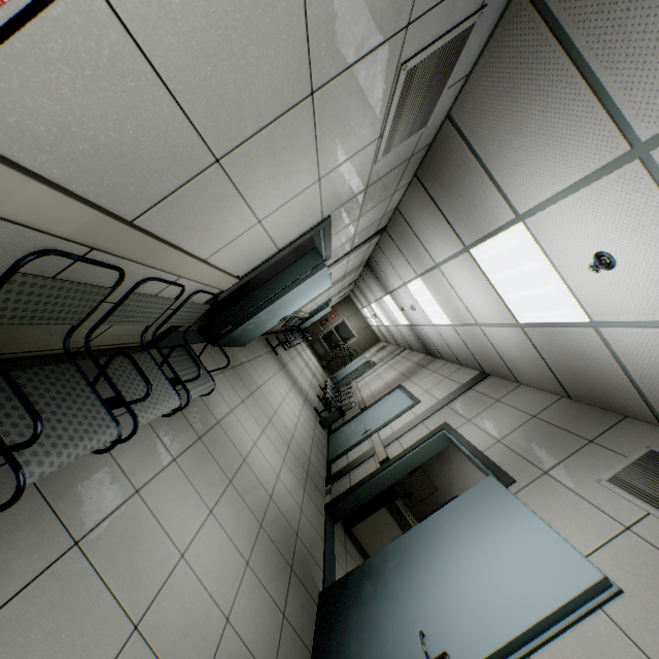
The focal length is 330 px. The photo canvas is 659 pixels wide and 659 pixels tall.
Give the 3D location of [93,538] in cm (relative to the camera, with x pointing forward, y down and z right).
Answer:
(168, 106, -121)

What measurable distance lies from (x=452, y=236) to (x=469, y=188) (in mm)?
817

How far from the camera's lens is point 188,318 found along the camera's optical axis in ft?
9.07

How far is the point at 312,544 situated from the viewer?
12.4 feet

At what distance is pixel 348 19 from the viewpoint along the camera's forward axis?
3.78ft

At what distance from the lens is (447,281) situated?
4594 millimetres

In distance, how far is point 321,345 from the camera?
1753 centimetres

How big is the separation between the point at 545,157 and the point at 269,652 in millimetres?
3696

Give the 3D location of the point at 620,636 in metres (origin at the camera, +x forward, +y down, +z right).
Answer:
(1.69, 1.58, 1.49)

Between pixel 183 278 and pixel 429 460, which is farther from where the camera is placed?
pixel 429 460

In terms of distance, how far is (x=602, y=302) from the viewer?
92.0 inches

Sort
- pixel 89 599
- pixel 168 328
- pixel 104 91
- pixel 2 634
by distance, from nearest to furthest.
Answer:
pixel 104 91
pixel 2 634
pixel 89 599
pixel 168 328

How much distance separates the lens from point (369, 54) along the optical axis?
138cm

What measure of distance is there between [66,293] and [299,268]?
3440 millimetres

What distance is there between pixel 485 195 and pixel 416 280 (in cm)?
305

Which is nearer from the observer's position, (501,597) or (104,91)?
(104,91)

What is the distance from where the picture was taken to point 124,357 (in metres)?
2.01

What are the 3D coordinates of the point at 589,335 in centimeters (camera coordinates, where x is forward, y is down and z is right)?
(268, 5, 211)

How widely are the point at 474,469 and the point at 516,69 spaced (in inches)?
213

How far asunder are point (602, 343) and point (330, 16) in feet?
9.40

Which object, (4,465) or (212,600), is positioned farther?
(212,600)

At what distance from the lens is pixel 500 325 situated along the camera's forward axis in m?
4.00

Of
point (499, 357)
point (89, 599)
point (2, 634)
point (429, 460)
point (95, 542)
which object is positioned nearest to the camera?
point (2, 634)
